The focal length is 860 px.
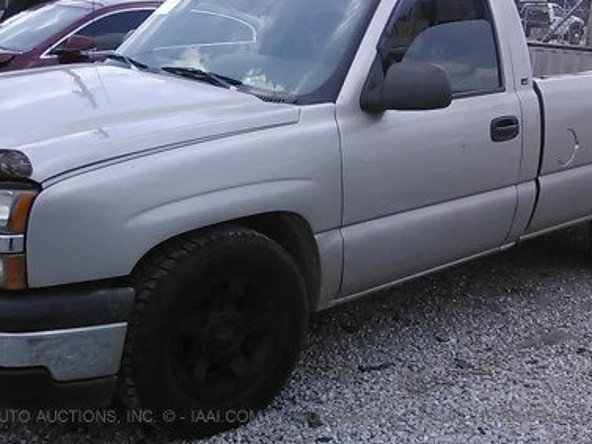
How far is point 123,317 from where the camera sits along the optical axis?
286 centimetres

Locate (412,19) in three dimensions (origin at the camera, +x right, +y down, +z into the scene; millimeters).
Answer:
(532, -927, 3930)

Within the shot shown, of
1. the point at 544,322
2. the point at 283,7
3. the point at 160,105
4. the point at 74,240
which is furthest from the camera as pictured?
the point at 544,322

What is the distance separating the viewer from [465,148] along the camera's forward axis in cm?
400

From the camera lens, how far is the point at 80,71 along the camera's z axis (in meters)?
3.95

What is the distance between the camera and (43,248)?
8.91 feet

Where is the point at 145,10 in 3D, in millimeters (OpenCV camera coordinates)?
(-1502, -2110, 8525)

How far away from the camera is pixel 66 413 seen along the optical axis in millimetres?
3267

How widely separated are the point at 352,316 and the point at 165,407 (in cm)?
172

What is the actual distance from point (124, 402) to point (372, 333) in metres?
1.70

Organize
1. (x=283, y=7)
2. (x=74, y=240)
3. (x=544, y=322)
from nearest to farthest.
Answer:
(x=74, y=240) < (x=283, y=7) < (x=544, y=322)

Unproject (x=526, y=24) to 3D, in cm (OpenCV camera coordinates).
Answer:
(382, -328, 1424)

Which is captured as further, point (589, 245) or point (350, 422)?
point (589, 245)

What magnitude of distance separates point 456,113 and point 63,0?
6.10 meters

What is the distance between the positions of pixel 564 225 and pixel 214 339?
2.57 meters

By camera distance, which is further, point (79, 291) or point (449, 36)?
point (449, 36)

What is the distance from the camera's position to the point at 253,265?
3.18 metres

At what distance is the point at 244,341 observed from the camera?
3.31 m

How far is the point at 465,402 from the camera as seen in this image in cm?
371

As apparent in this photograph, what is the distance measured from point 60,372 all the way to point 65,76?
154cm

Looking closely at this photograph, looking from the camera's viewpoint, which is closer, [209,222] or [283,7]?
[209,222]

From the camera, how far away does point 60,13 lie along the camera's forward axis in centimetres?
846

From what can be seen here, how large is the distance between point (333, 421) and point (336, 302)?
1.72ft
